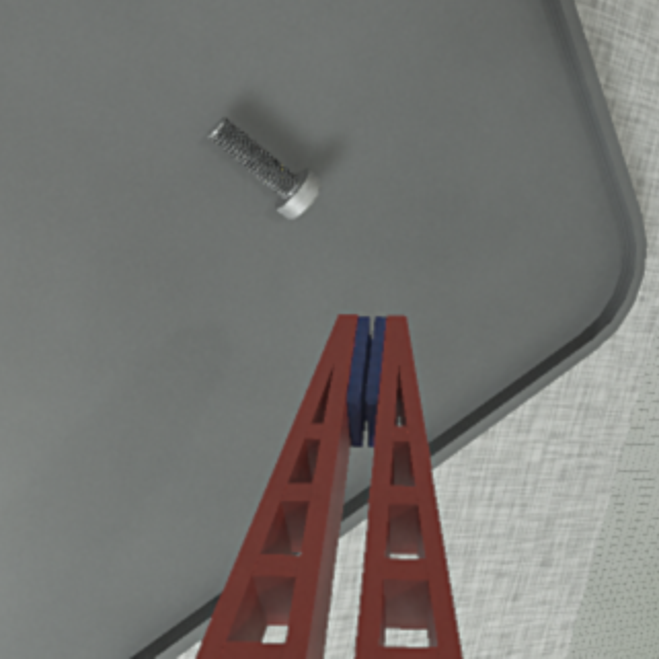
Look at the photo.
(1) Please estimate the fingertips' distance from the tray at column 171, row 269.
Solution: About 9.5 cm.
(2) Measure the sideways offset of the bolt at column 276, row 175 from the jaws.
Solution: Left by 3.4 cm.
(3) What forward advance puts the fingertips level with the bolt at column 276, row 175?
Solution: About 7.4 cm.
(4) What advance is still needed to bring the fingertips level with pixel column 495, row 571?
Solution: About 4.8 cm.
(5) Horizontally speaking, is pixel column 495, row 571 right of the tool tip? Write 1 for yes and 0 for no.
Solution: 1
